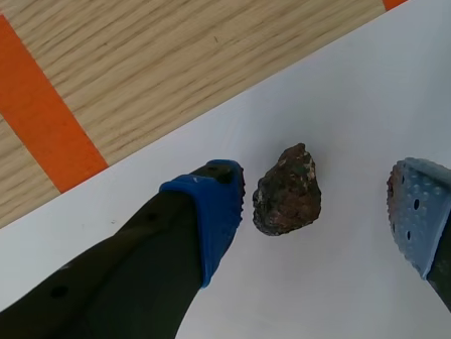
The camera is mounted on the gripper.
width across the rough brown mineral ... 2.0 cm
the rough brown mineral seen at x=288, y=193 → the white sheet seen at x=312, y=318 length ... 6.0 cm
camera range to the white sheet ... 14.4 cm
